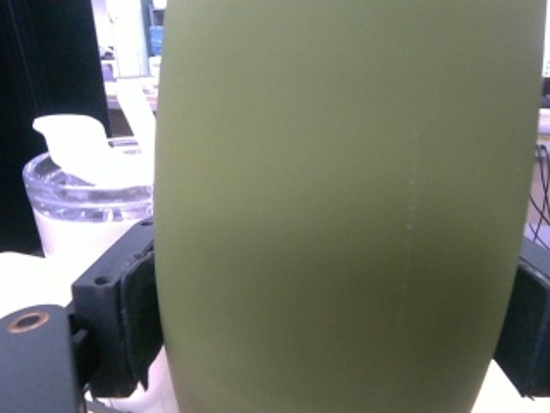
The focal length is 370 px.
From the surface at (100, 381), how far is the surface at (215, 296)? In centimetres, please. 3.4 centimetres
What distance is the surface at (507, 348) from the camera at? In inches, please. 3.1 inches
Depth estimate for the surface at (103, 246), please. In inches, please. 7.0 inches
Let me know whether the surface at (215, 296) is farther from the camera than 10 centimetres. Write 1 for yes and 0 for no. 0
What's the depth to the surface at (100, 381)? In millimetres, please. 73 millimetres
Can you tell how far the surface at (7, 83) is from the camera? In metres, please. 1.274 metres
